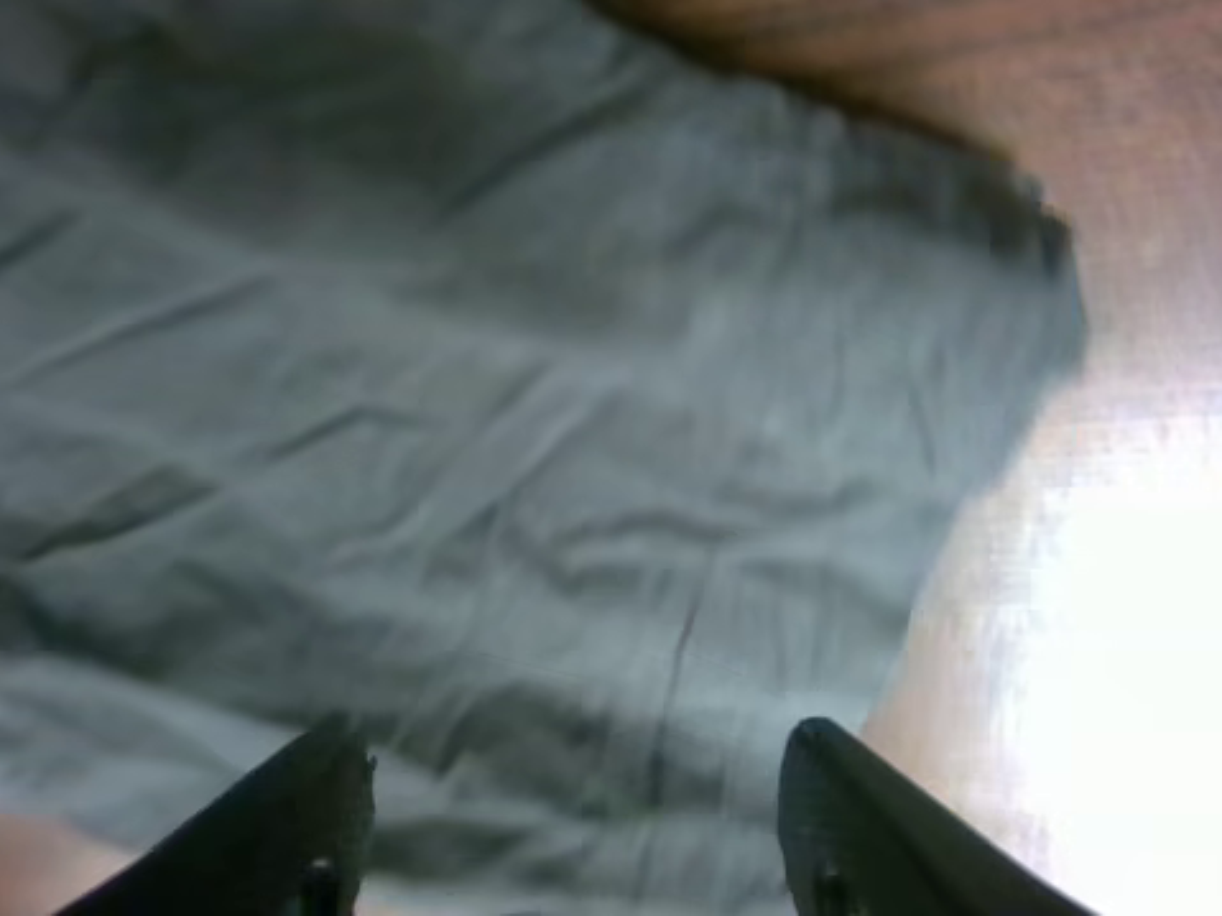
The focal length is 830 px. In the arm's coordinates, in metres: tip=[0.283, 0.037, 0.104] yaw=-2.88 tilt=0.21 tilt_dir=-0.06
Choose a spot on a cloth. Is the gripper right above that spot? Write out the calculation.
Cloth: at (404, 368)
Going straight down, the gripper lands at: (668, 448)
Offset right in the image ≈ -0.064 m
Offset up in the image ≈ 0.016 m
Image right, in the arm's axes = (cos(yaw), sin(yaw)) = (cos(-2.88), sin(-2.88)) = (-0.966, -0.259)
Image up, in the arm's axes = (-sin(yaw), cos(yaw)) = (0.259, -0.966)
Move = offset right × image right + offset up × image up = -0.064 × (-0.966, -0.259) + 0.016 × (0.259, -0.966) = (0.066, 0.001) m
Target = tip + move = (0.283, 0.037) + (0.066, 0.001) = (0.349, 0.038) m
Distance to move = √(0.066² + 0.001²) = 0.066 m
Lined up (within 0.02 m)? 0.066 ≥ 0.02, so no
